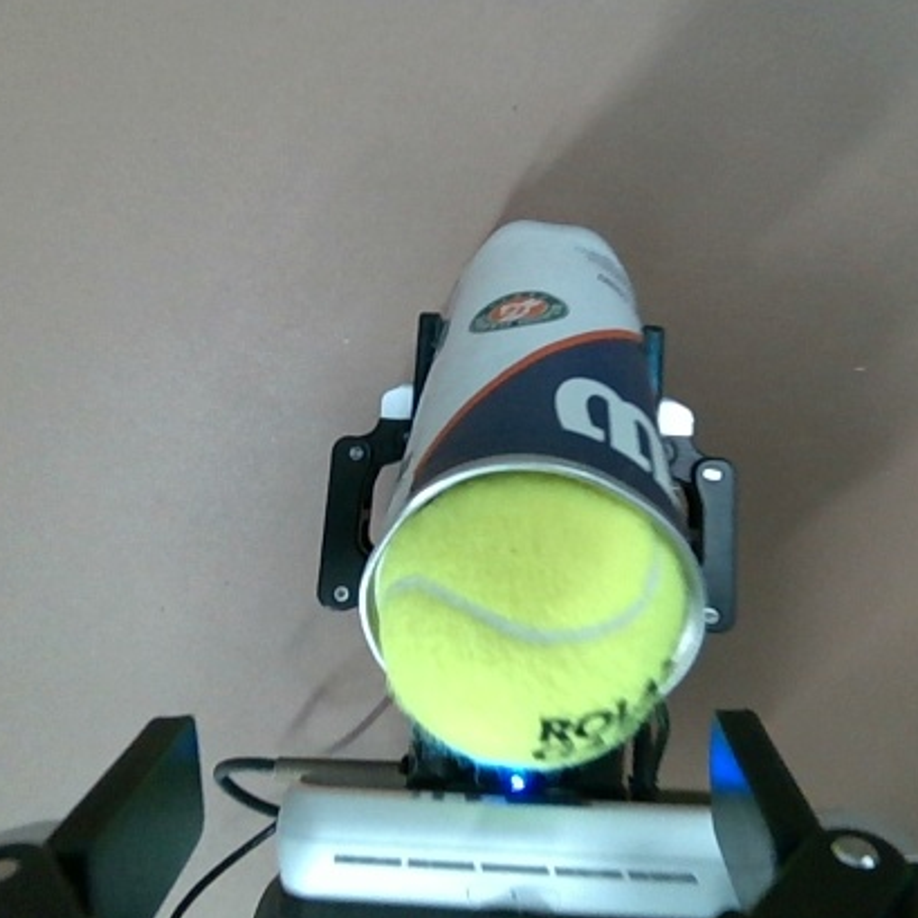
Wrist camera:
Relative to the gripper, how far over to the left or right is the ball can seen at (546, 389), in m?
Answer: 0.019m right
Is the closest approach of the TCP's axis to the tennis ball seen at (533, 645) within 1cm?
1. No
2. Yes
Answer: 1
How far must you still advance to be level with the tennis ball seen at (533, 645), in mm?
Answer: 6mm
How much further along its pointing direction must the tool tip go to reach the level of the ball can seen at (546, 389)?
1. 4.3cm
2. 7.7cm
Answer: 1
